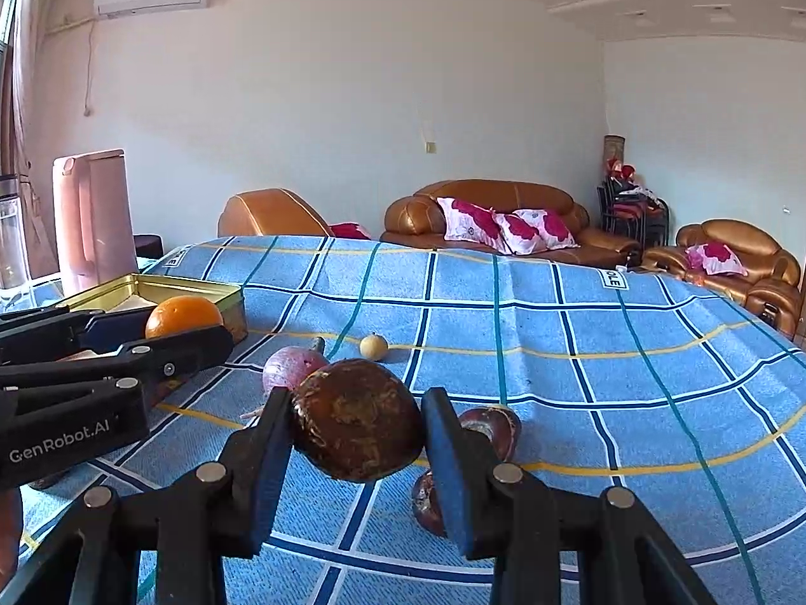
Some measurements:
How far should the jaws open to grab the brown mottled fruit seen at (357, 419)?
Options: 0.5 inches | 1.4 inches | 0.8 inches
1.4 inches
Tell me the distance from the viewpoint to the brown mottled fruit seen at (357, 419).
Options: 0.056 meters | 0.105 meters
0.105 meters
